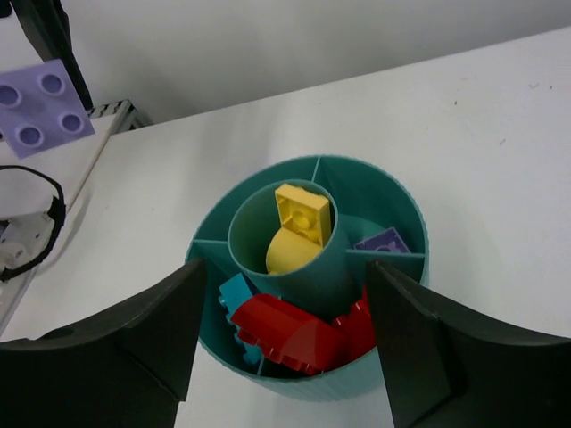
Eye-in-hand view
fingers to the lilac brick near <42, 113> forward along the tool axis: 43mm.
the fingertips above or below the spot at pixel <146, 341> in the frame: Above.
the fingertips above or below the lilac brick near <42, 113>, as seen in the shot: Below.
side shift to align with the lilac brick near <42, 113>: Left 98mm.
